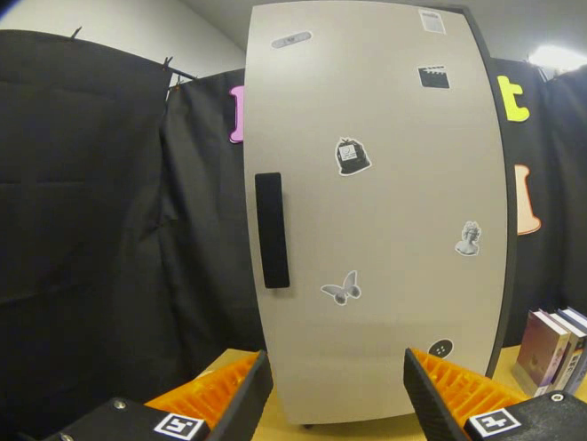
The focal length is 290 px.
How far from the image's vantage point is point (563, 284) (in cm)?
72.7

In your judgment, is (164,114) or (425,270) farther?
(164,114)

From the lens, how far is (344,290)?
317mm

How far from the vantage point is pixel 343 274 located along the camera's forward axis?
12.45 inches

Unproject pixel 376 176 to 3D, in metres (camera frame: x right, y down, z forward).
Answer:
(0.090, -0.056, 0.306)

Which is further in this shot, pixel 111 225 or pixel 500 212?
pixel 111 225

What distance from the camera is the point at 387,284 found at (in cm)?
31.3

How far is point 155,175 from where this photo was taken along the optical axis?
1.133 metres

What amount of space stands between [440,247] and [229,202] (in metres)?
0.907

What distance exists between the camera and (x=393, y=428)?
1.465 ft

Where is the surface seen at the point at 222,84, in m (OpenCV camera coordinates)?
(-0.357, -0.722, 1.205)

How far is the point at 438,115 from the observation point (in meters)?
0.294

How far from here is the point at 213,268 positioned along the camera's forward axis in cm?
106.6

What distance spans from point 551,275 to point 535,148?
23.18 inches

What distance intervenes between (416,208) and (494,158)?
0.133 meters

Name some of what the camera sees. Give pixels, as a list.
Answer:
- tall pale cabinet (378, 212)
- black vertical handle (273, 230)

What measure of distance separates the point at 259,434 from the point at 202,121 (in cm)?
128.2

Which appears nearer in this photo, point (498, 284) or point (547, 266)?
point (498, 284)
